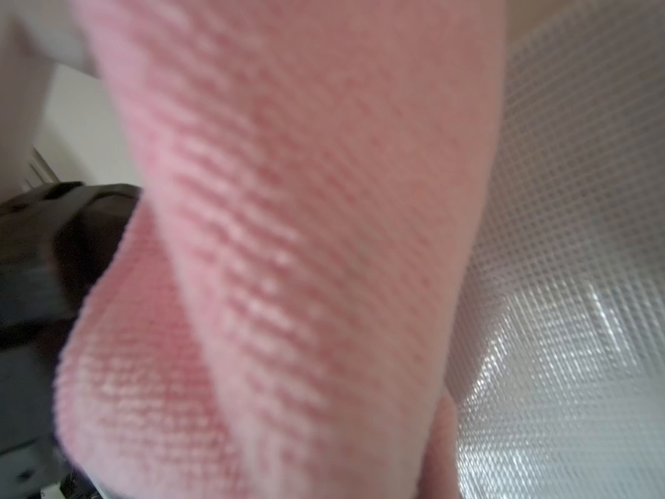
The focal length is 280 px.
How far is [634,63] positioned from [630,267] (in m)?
0.06

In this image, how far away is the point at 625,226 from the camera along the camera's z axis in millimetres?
81

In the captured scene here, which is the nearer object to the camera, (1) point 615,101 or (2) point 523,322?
(1) point 615,101

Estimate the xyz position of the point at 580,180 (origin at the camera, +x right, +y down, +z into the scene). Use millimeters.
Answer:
(78, -20, 83)

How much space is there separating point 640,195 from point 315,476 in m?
0.11

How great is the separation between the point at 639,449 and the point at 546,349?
1.74 inches

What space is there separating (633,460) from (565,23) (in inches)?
5.56

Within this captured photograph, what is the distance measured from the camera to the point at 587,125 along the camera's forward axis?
0.258ft

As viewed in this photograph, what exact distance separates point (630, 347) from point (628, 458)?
4.3 cm

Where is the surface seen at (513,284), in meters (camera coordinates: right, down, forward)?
(0.068, 0.012, 0.100)

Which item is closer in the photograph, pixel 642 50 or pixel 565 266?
pixel 642 50

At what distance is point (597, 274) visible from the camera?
8.7 cm

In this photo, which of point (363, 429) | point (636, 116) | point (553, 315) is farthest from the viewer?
point (553, 315)

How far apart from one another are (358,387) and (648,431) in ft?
0.39

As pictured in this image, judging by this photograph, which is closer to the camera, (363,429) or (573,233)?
(363,429)

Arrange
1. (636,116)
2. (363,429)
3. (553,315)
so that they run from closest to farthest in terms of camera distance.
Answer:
1. (363,429)
2. (636,116)
3. (553,315)

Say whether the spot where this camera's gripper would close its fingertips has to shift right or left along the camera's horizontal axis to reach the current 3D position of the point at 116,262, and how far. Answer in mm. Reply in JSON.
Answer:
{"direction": "left", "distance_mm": 51}

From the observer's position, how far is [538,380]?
10.5cm

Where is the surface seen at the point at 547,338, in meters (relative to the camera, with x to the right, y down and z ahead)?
(0.080, 0.031, 0.100)

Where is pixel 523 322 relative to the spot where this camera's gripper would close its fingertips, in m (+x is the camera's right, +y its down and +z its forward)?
(0.067, -0.024, 0.007)

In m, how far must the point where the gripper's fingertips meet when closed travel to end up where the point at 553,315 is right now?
0.08

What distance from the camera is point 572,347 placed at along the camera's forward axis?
0.317ft

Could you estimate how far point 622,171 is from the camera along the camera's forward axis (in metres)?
0.08

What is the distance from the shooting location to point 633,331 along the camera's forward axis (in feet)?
0.28

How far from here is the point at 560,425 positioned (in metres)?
0.11

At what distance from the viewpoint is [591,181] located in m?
0.08

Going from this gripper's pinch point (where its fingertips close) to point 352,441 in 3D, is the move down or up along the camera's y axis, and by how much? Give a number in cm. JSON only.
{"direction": "up", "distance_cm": 1.7}
